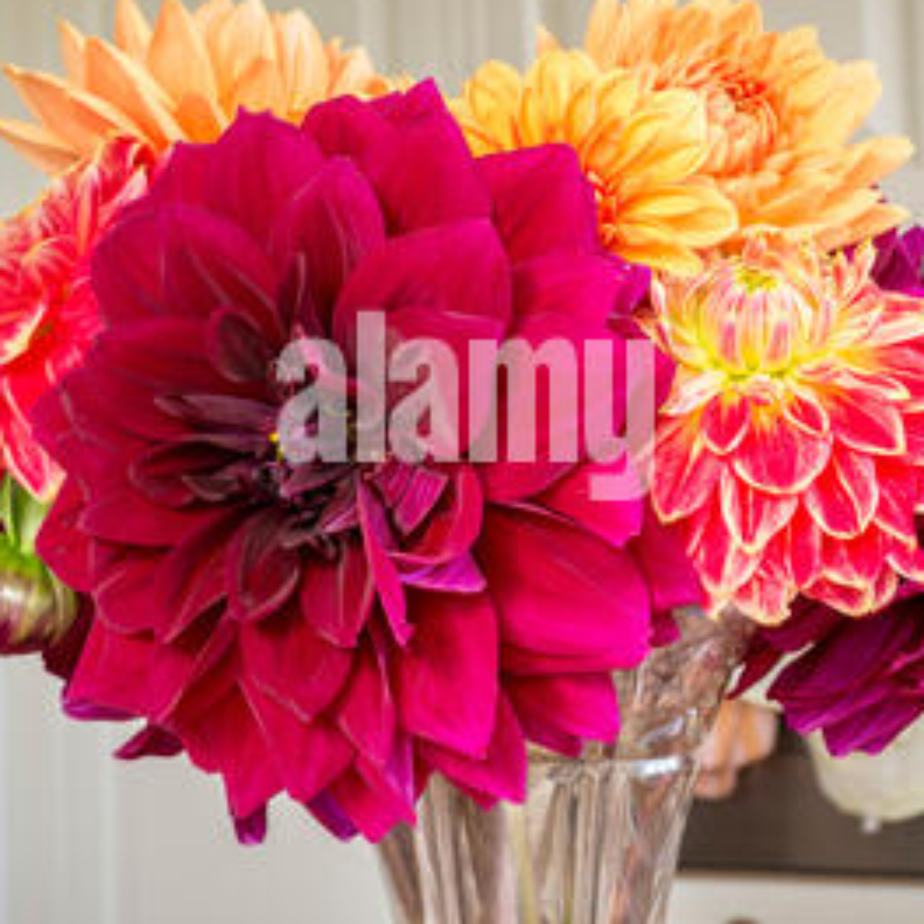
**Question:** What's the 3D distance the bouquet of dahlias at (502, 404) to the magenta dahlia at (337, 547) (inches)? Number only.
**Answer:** 2.5

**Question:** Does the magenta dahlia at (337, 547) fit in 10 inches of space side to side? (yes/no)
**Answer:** yes

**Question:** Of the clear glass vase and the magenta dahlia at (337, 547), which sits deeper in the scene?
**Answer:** clear glass vase

